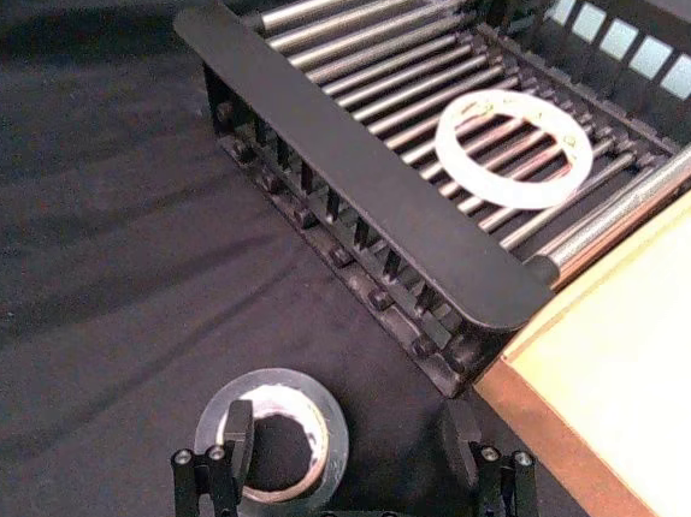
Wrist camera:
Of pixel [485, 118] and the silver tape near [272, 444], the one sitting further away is pixel [485, 118].
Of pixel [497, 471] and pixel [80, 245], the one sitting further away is pixel [80, 245].
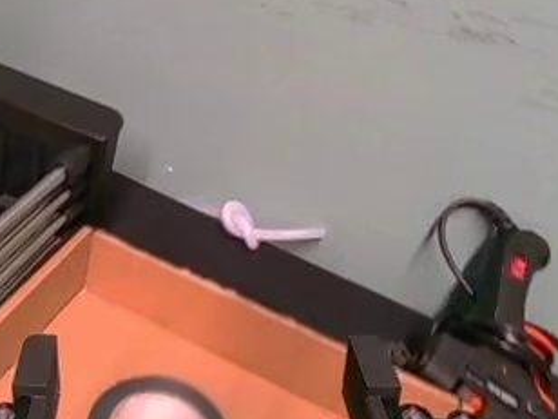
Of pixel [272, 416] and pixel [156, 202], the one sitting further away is pixel [156, 202].
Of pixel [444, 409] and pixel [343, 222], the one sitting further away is pixel [343, 222].
